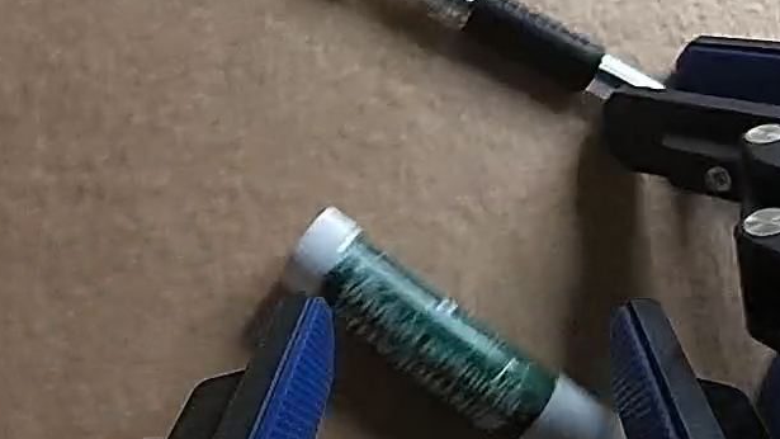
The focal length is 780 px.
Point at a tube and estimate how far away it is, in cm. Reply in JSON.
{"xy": [457, 344], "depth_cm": 12.8}
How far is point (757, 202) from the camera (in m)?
0.115
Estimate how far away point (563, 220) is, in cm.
16.1
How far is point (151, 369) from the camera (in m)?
0.126
